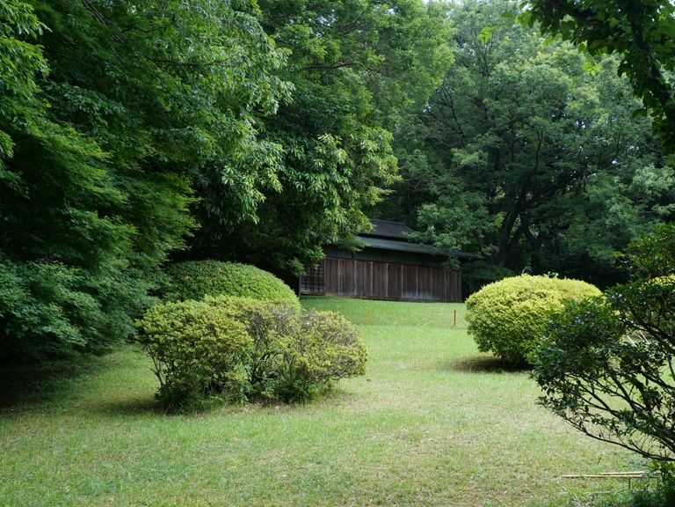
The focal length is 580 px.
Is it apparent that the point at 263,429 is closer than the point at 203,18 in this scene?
Yes

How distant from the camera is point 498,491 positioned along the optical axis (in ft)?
14.6

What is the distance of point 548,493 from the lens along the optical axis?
4.38 meters

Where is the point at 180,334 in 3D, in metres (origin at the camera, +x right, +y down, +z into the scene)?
(-1.92, 0.99, 7.32)

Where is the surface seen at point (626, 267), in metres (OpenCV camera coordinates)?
(2.31, 0.11, 4.49)

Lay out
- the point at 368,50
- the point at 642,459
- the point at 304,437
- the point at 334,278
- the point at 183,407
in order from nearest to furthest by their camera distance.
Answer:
1. the point at 642,459
2. the point at 304,437
3. the point at 183,407
4. the point at 368,50
5. the point at 334,278

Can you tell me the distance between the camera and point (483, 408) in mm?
7423

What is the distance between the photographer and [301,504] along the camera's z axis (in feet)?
14.1

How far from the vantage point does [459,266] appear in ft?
92.0

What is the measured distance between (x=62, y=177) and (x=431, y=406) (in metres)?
5.40

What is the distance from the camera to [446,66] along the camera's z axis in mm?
20734

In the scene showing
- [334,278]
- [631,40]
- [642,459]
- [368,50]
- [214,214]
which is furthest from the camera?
[334,278]

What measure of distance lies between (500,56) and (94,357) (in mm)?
23977

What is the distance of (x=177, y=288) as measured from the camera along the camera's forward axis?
12.4m

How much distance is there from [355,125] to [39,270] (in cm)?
1053

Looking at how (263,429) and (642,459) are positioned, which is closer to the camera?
(642,459)

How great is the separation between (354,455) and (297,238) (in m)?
11.2

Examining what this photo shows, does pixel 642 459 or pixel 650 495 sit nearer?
pixel 650 495

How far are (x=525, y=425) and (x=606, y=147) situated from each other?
23360 millimetres

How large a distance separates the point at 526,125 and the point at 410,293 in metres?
9.78

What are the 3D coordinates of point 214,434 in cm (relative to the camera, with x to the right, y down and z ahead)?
(-131, 194, 634)

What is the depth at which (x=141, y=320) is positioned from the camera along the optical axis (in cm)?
747

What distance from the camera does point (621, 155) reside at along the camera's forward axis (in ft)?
87.1
